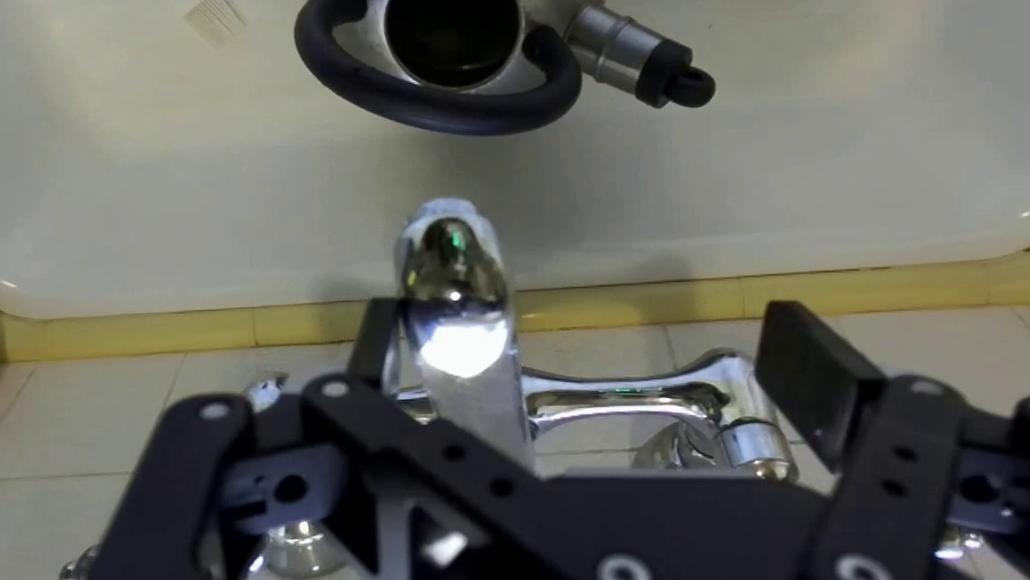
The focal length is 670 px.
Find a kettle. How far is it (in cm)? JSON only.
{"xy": [454, 24], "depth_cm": 37.8}
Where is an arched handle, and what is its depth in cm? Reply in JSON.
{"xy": [430, 108], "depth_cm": 28.0}
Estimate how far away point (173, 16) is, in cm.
48.1
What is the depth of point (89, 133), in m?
0.53
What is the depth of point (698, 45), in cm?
49.1
